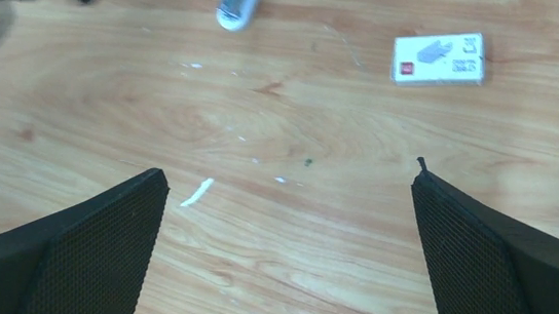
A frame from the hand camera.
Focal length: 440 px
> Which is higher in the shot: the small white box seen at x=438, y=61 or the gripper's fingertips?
The small white box seen at x=438, y=61
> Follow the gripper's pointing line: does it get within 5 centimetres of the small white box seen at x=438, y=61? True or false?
False
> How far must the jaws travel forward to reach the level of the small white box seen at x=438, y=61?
5.2 inches
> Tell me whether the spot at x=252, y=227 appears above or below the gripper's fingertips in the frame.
Below
